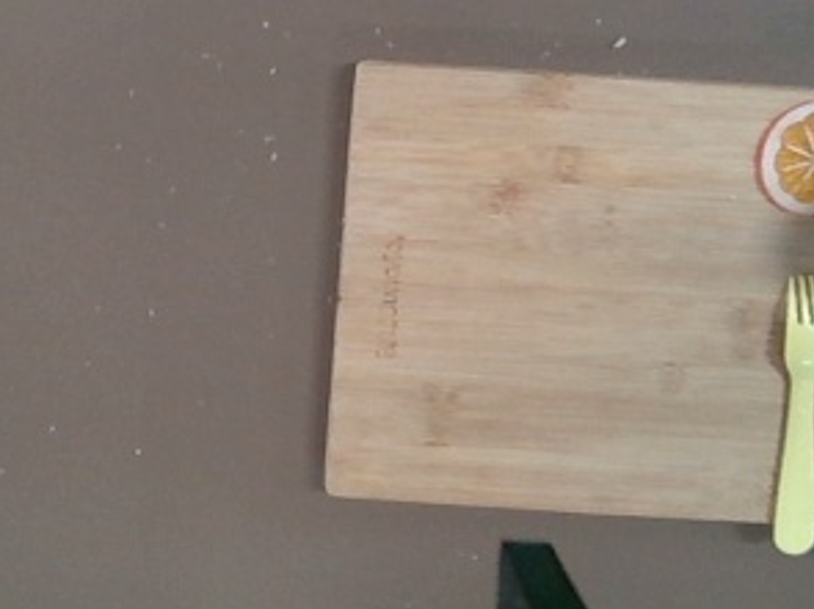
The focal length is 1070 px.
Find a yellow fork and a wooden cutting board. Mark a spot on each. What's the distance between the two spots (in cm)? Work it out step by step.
Yellow fork: at (801, 411), depth ≈ 56.1 cm
Wooden cutting board: at (649, 287), depth ≈ 55.2 cm
Offset in the image plane ≈ 10.8 cm
Depth offset = 56.1 − 55.2 = 0.9 cm
Straight-line distance = √(offset in the image plane² + depth offset²) = √(10.8² + 0.9²) = 10.8 cm
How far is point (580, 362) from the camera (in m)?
0.563
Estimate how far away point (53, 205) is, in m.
0.569
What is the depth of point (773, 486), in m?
0.574
